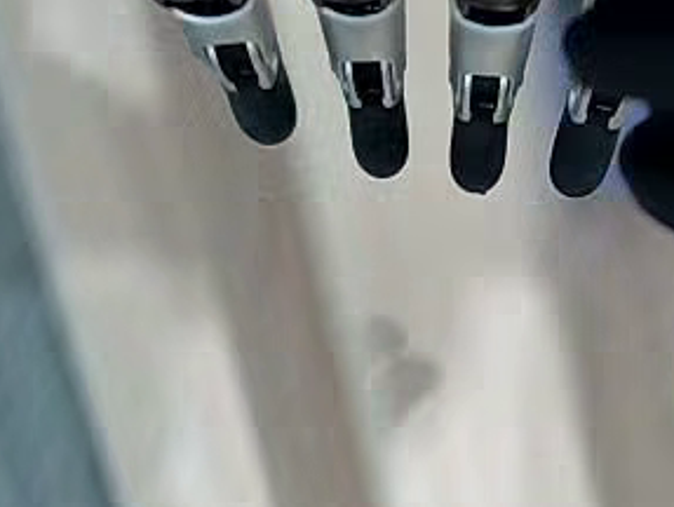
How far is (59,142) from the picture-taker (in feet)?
1.855

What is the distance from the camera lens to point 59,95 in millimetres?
560

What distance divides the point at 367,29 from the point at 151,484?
0.473m

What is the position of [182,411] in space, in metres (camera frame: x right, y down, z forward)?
(-0.116, 0.120, 0.557)

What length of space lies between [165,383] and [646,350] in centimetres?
36.3

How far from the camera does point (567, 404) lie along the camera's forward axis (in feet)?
0.934

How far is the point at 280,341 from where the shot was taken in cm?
60.1

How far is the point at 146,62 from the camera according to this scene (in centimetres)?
58.1

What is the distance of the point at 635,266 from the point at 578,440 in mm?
83

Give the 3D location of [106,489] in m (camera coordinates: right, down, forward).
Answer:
(-0.180, 0.187, 0.584)

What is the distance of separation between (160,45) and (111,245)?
0.152 m

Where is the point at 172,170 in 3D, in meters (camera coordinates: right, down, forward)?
(-0.120, -0.059, 0.580)

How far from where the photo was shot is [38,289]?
0.584 meters

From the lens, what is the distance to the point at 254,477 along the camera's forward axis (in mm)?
573

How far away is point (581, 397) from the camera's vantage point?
28.9 centimetres

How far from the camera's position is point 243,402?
1.900 ft

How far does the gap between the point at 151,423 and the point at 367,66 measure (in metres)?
0.452
